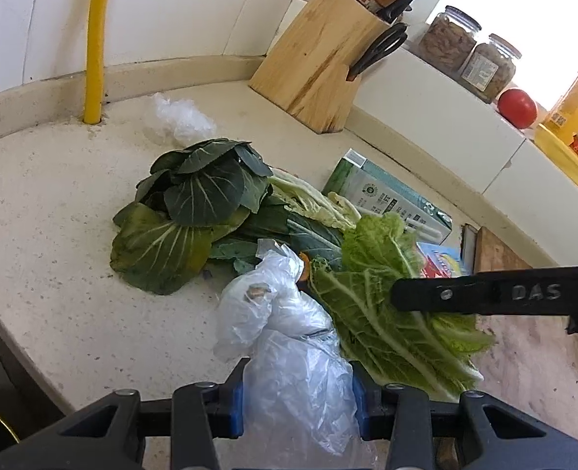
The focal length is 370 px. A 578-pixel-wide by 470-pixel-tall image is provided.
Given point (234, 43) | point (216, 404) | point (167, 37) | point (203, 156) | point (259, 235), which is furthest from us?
point (234, 43)

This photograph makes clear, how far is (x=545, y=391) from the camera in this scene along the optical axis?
26.3 cm

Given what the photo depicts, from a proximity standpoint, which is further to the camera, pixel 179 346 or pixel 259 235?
pixel 259 235

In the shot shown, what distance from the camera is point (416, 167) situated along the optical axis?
1.854ft

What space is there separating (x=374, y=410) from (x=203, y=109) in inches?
16.62

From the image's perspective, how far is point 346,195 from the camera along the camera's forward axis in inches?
14.14

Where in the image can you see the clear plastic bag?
[294,360]

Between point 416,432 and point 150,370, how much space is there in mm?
150

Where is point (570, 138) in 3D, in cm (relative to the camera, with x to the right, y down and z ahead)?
(42.5, -16.6, 42.3)

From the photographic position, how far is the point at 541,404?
0.25 m

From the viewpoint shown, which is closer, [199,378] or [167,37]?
[199,378]

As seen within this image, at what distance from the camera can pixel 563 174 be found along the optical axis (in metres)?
0.46

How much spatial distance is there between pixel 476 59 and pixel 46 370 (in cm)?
65.1

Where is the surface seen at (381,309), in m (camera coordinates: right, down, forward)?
(0.051, 0.040, 0.193)

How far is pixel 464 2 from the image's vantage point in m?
0.53

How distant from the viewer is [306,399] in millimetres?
103

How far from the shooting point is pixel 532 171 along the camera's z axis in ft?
1.59

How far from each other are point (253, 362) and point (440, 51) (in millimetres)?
578
